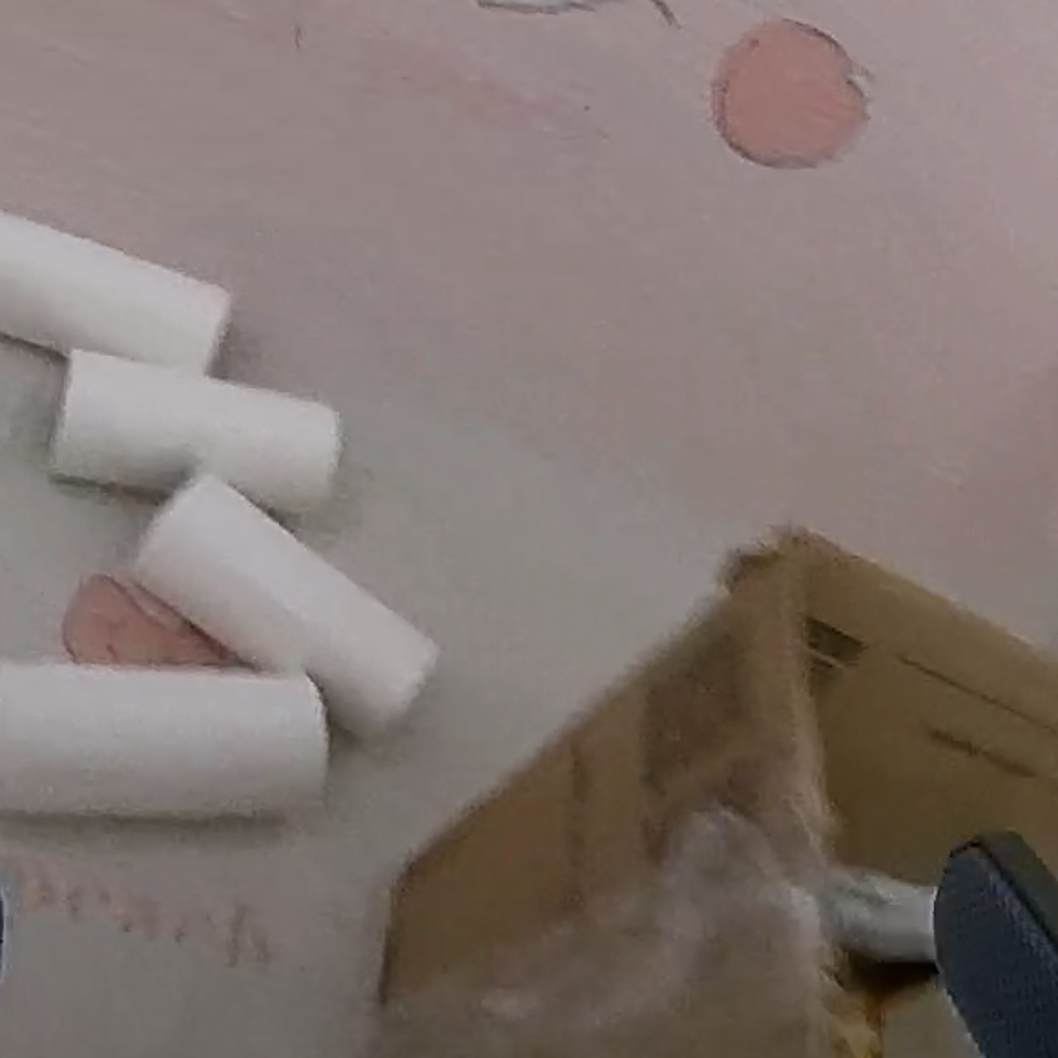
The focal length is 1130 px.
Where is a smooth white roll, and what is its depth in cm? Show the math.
Pixel: (245, 577)
Opposite edges: (157, 515), (411, 702)
Apparent size = √((411 − 157)² + (702 − 515)²) = 315 px
Real size ≈ 10.4 cm
Distance from the camera = focal length × real size / apparent size = 1130 × 10.4 / 315 = 37.3 cm
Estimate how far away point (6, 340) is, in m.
0.390
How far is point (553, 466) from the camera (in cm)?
48.4
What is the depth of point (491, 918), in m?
0.277
